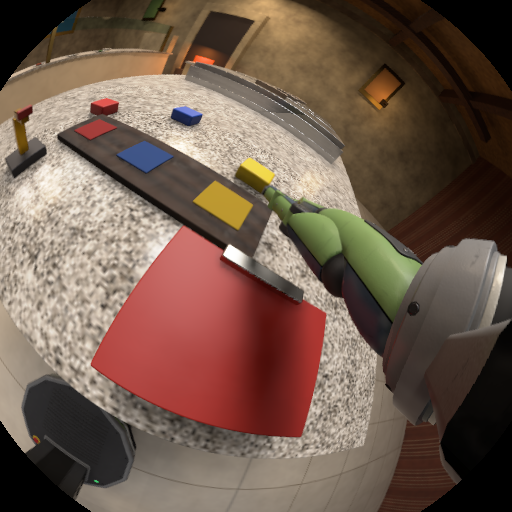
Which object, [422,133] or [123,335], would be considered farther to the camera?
[422,133]

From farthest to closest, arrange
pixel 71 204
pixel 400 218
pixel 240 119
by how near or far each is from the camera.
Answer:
pixel 400 218
pixel 240 119
pixel 71 204

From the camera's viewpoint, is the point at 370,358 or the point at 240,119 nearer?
the point at 370,358

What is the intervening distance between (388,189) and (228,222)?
214.76 inches

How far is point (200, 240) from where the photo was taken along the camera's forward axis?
0.158 m

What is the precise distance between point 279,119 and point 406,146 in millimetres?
4579

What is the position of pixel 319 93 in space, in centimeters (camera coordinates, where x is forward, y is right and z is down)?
(282.6, 144.3, -369.2)

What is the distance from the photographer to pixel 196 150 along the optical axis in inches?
13.99

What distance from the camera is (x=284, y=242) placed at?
0.341 meters

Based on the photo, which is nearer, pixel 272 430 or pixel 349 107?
pixel 272 430

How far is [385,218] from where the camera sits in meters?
4.515

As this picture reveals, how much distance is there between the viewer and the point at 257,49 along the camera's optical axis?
227.4 cm

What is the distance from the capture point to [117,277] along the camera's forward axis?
16.9 cm

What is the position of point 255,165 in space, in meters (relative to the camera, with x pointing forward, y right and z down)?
(0.369, -0.001, -0.198)

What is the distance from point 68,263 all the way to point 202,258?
0.180 m

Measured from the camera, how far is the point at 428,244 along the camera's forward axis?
3123 mm

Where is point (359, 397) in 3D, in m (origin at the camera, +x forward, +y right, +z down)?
(0.245, 0.205, 0.280)

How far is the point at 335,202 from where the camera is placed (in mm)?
602

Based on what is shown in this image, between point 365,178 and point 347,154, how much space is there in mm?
823

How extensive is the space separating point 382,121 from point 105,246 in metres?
5.130

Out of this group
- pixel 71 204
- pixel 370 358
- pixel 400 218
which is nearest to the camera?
pixel 71 204

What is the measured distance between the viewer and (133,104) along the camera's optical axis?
0.344 meters

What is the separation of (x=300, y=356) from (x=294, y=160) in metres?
0.655
